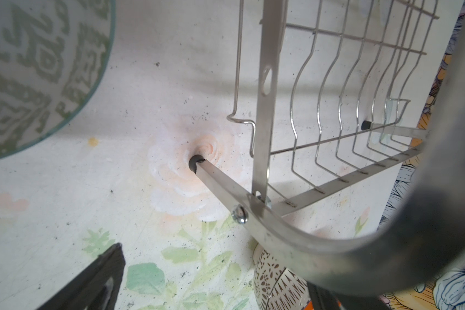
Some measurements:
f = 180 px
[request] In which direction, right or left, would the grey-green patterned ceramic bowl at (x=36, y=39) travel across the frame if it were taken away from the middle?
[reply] left
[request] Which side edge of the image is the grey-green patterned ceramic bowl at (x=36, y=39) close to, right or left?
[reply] left
